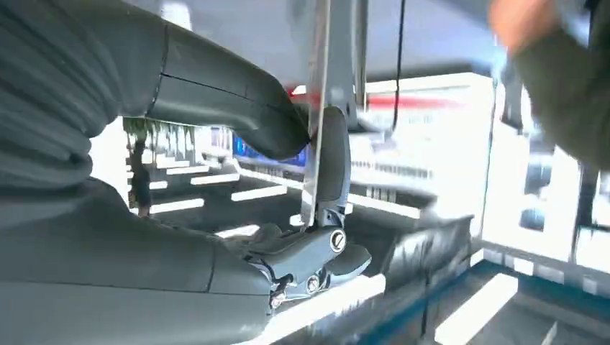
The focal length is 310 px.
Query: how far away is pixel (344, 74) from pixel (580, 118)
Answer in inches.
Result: It comes to 35in.
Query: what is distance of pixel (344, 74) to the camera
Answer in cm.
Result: The depth is 129cm.
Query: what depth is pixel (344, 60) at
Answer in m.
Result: The depth is 1.29m.
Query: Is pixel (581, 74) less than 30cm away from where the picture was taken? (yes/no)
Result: No
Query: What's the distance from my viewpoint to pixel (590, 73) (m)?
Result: Roughly 0.51m from the viewpoint.
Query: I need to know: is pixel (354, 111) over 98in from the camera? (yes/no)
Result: No
